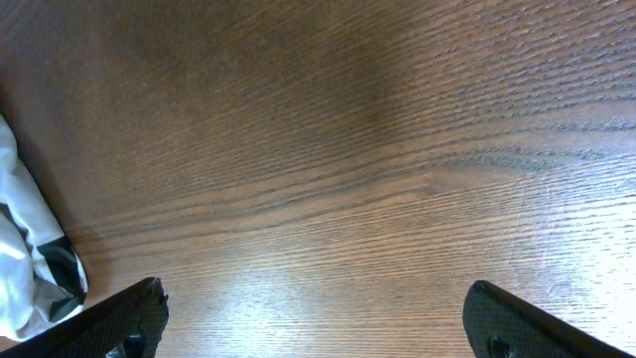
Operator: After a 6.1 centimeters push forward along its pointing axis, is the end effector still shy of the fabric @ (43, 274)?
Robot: Yep
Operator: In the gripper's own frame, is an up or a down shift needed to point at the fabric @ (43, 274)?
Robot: Down
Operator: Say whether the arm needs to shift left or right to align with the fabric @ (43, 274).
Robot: left
